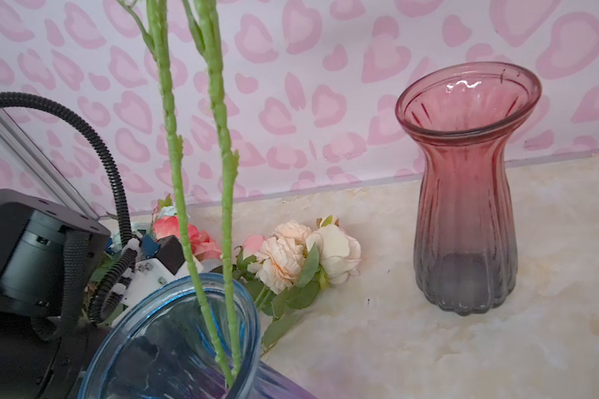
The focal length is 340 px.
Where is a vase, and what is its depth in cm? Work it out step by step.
Location: (462, 109)
Endpoints: (440, 307), (473, 63)
Size in pixels = √((473 - 440)² + (307 - 63)²) = 246 px
True size ≈ 22.2 cm
Depth = focal length × true size / size in pixels = 340 × 22.2 / 246 = 30.7 cm
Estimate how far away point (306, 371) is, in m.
0.387
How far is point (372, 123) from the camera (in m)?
0.537
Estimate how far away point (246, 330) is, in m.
0.173
